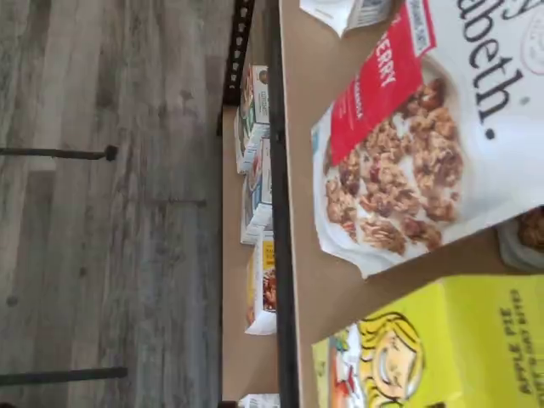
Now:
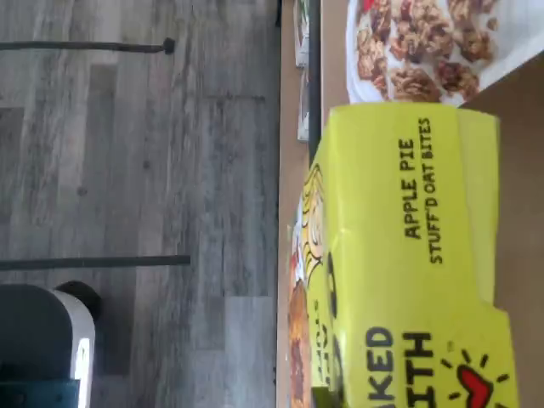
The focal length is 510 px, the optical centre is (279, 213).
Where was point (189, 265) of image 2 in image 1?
[126, 378]
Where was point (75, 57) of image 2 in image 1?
[12, 163]
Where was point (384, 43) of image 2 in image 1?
[354, 196]
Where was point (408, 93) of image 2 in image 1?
[376, 238]
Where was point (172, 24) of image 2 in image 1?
[115, 132]
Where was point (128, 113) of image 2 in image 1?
[66, 219]
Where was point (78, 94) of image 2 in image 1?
[13, 200]
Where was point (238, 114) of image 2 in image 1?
[180, 218]
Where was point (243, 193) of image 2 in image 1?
[185, 298]
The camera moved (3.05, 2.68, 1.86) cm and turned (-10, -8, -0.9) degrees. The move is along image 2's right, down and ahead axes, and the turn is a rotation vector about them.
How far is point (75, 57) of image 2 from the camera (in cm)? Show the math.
Same point in image 1: (12, 163)
Lens distortion: small
Without the rotation = (12, 163) rotated by (10, 8, 0.9) degrees = (92, 73)
Disparity in x = 92 − 75 = 17 px
Pixels from centre = 92 − 279 = -187 px
Depth = (focal length × move right − pixels from centre × move ahead) ÷ disparity = (510 × 3.05 − (-187) × 1.86) ÷ 17 = (1555.5 − (-347.82)) ÷ 17 = 1903.32 ÷ 17 = 112.0 cm
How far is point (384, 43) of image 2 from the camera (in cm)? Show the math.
Same point in image 1: (354, 196)
Lens distortion: small
Without the rotation = (354, 196) rotated by (10, 8, 0.9) degrees = (432, 105)
Disparity in y = 105 − 43 = 62 px
Pixels from centre = 105 − 213 = -108 px
Depth = (focal length × move down − pixels from centre × move ahead) ÷ disparity = (510 × 2.68 − (-108) × 1.86) ÷ 62 = (1366.8 − (-200.88)) ÷ 62 = 1567.68 ÷ 62 = 25.3 cm
